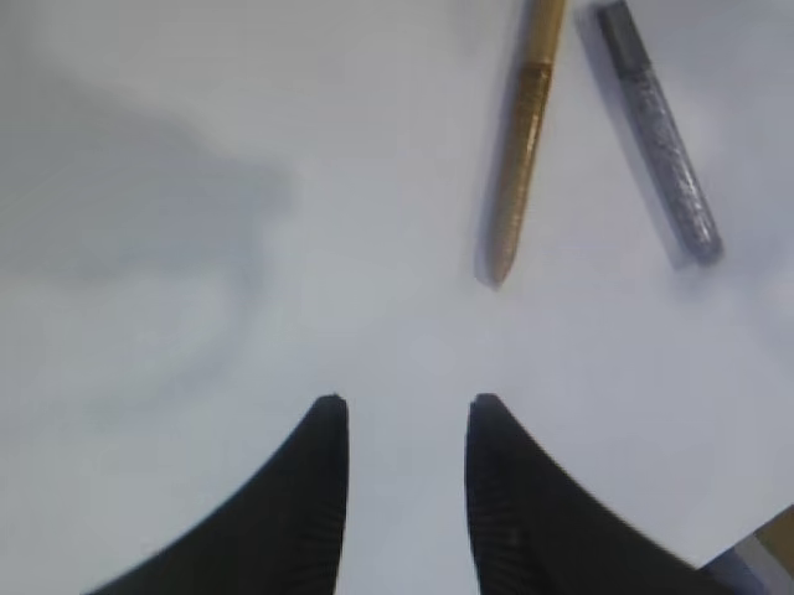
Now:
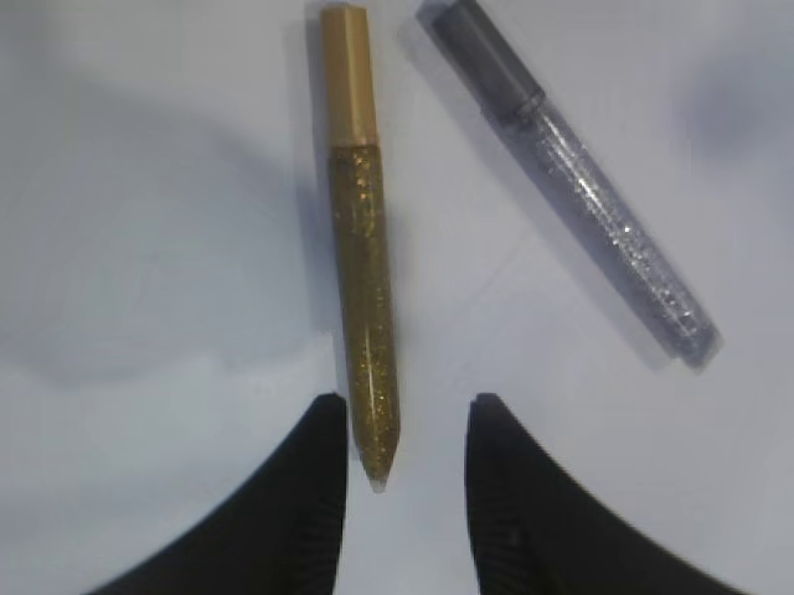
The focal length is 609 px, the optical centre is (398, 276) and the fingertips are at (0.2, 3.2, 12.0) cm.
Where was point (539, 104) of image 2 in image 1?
[645, 69]
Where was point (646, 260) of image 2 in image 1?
[686, 179]
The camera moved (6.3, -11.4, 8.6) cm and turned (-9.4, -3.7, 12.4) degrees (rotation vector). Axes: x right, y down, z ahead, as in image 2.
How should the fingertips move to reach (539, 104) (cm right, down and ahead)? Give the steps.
In image 1: (645, 69)
Lens distortion: small
With the camera's turn undone = (645, 69) rotated by (9.4, 3.7, -12.4) degrees = (647, -118)
Parallax in y = -118 - 104 = -222 px
Pixels from centre = -118 - 276 = -394 px
Depth = (focal length * move down - pixels from centre * move ahead) / parallax = (609 * (-11.4) - (-394) * 8.6) / (-222) = (-6942.6 - (-3388.4)) / (-222) = -3554.2 / (-222) = 16.0 cm
Right of the camera = (x - centre x) * depth / focal length = (539 - 398) * 16.0 / 609 = 3.7 cm
Down from the camera = (y - centre y) * depth / focal length = (104 - 276) * 16.0 / 609 = -4.5 cm
Offset = (right, down, depth) - fingertips = (3.7, -4.5, 16.0) - (0.2, 3.2, 12.0) = (3.5, -7.7, 4.0) cm
Between the fingers? no
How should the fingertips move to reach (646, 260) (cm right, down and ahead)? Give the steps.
In image 1: (686, 179)
Lens distortion: small
With the camera's turn undone = (686, 179) rotated by (9.4, 3.7, -12.4) degrees = (710, -2)
Parallax in y = -2 - 260 = -262 px
Pixels from centre = -2 - 276 = -278 px
Depth = (focal length * move down - pixels from centre * move ahead) / parallax = (609 * (-11.4) - (-278) * 8.6) / (-262) = (-6942.6 - (-2390.8)) / (-262) = -4551.8 / (-262) = 17.4 cm
Right of the camera = (x - centre x) * depth / focal length = (646 - 398) * 17.4 / 609 = 7.1 cm
Down from the camera = (y - centre y) * depth / focal length = (260 - 276) * 17.4 / 609 = -0.5 cm
Offset = (right, down, depth) - fingertips = (7.1, -0.5, 17.4) - (0.2, 3.2, 12.0) = (6.9, -3.7, 5.4) cm
Between the fingers? no
